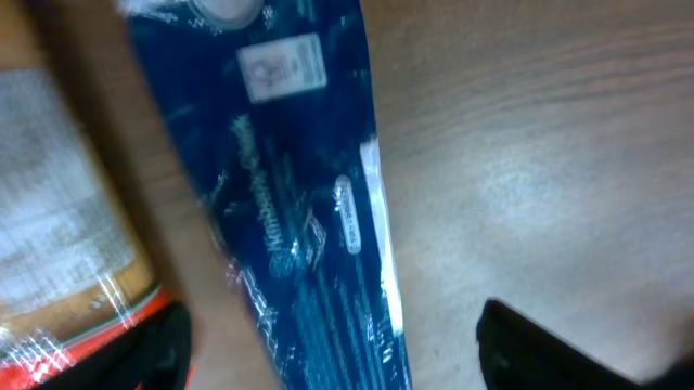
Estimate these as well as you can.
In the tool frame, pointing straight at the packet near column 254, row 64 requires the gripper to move up.
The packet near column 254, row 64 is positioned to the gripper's left.
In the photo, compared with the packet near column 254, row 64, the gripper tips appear lower.
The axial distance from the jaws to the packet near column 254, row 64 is 27 millimetres.
